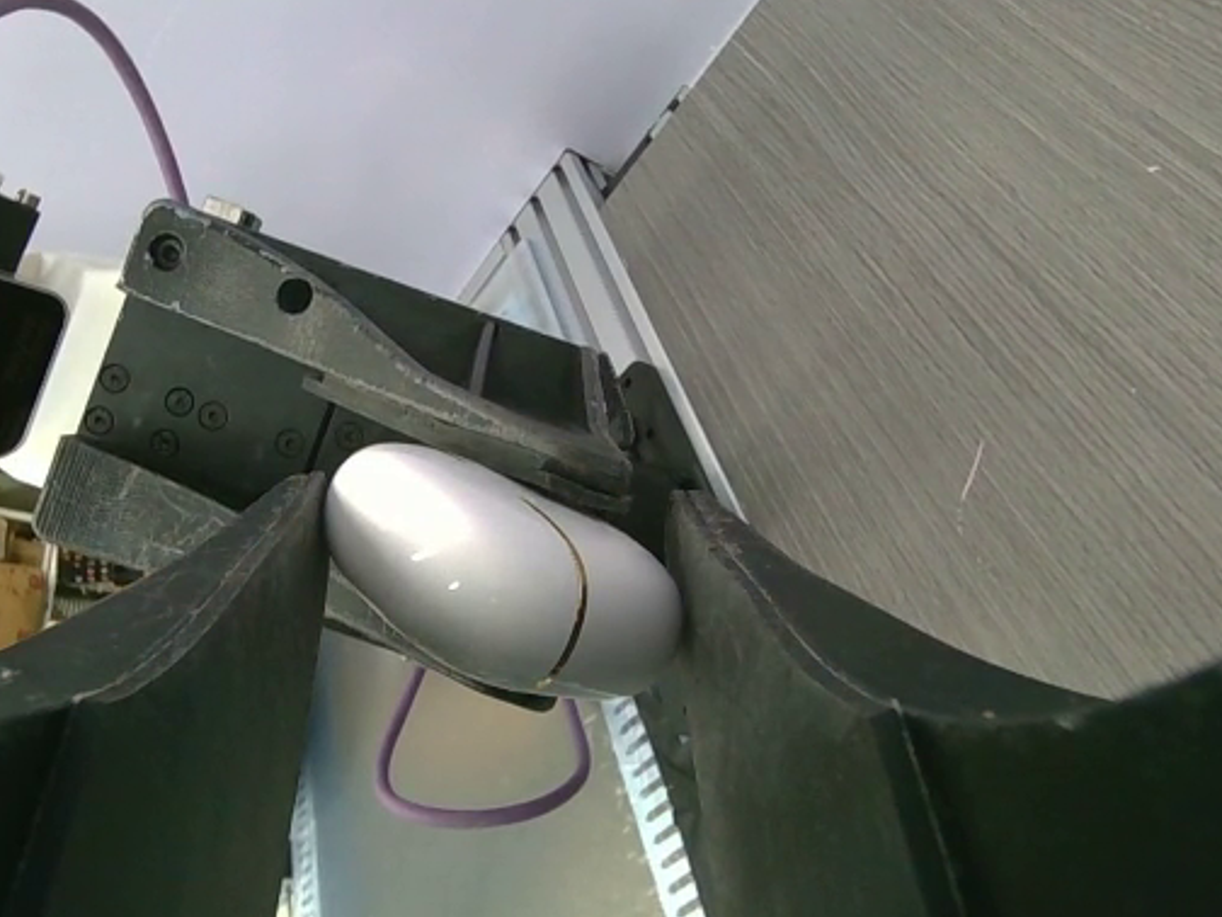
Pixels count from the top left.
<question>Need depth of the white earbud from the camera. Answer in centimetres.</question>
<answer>11.7 centimetres.</answer>
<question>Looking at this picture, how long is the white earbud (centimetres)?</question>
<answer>5.1 centimetres.</answer>
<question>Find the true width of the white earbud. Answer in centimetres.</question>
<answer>2.5 centimetres.</answer>
